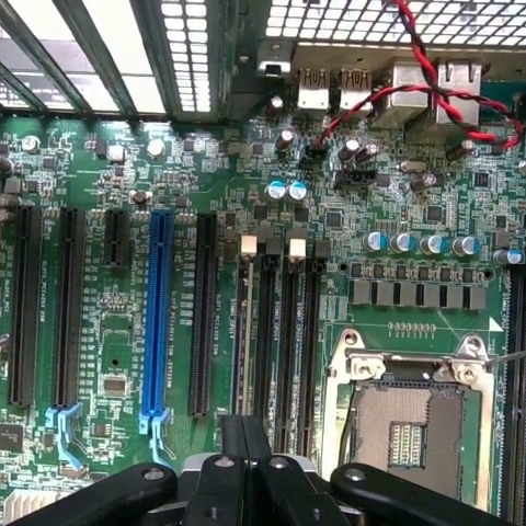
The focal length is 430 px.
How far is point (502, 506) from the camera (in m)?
0.195
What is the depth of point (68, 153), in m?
0.200
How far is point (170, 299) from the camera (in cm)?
19.8
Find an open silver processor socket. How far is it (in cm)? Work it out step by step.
Pixel: (413, 423)
Edges: (322, 413), (492, 422)
Size in pixels = sqrt((492 - 322)^2 + (422 - 413)^2) = 170 px
Real size ≈ 7.8 cm
Distance = focal length * real size / size in pixels = 430 * 7.8 / 170 = 19.7 cm
